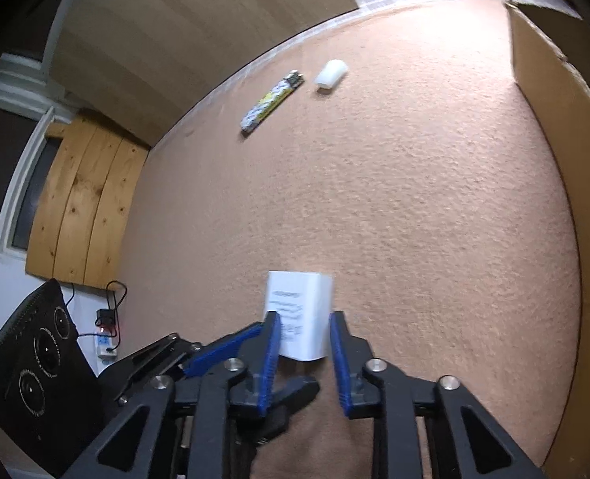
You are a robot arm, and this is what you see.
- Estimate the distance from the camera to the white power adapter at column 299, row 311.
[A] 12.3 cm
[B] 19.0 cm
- A
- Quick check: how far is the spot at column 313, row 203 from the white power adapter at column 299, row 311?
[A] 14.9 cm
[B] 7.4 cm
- B
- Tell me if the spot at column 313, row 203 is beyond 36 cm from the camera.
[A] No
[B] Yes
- A
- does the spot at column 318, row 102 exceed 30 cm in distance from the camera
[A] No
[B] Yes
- A
